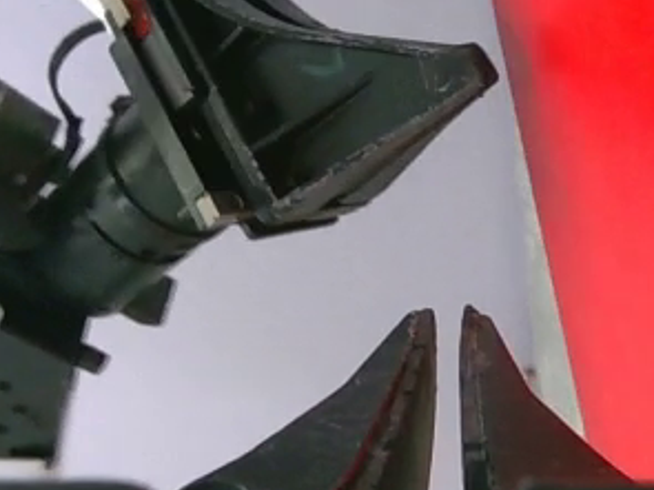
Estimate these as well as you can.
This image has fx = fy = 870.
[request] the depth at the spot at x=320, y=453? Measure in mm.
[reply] 86 millimetres or so.
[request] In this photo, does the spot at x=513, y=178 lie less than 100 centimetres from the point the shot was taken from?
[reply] Yes
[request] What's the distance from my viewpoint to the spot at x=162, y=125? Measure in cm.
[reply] Roughly 30.6 centimetres from the viewpoint.
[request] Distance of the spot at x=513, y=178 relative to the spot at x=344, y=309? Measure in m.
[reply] Around 0.190 metres, point to point.
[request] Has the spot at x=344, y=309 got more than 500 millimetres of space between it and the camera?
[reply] Yes
